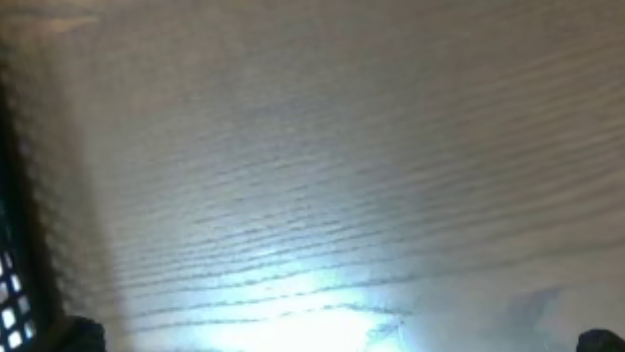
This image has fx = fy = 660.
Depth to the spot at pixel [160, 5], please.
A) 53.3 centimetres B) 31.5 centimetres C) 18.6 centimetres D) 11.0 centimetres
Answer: B
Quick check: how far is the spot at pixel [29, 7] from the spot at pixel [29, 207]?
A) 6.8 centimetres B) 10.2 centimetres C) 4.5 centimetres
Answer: B
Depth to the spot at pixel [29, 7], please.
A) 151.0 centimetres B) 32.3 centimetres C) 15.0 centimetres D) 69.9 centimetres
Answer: B
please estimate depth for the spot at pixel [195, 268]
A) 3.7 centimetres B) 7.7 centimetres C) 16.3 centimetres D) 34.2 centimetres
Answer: D
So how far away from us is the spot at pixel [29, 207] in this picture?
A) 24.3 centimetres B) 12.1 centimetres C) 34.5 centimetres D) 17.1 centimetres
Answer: C
